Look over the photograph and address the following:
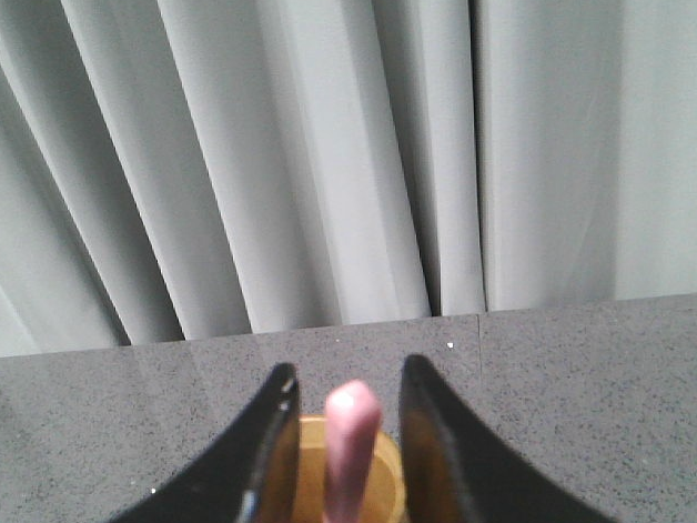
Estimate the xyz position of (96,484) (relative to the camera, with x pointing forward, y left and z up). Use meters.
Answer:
(0.406, 0.185, -0.163)

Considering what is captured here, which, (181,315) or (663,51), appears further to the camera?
(181,315)

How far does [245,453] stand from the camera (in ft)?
0.255

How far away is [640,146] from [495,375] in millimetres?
234

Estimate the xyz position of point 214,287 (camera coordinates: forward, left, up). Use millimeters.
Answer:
(592, 145, -28)

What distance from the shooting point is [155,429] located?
0.454m

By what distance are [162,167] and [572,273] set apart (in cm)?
40.3

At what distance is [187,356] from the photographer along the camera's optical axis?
558 mm

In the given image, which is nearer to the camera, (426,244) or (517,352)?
(517,352)

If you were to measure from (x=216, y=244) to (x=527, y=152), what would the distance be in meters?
0.323

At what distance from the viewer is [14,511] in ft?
1.306

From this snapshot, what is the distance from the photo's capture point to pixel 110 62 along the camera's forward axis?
0.488 meters

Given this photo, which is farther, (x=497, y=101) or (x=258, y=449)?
(x=497, y=101)

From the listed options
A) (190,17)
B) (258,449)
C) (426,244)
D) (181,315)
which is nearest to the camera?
(258,449)

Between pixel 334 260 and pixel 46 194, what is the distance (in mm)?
305

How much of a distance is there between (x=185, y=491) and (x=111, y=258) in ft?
1.821

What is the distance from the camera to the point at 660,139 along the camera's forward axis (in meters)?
0.459

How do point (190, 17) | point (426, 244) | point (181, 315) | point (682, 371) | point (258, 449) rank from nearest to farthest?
1. point (258, 449)
2. point (682, 371)
3. point (190, 17)
4. point (426, 244)
5. point (181, 315)

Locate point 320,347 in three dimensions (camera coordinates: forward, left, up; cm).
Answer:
(51.9, 2.7, -8.1)

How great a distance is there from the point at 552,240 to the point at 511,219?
0.047 meters

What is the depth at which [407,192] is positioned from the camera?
0.512 m

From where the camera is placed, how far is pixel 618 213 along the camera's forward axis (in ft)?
1.629

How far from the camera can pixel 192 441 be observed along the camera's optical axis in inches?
16.94
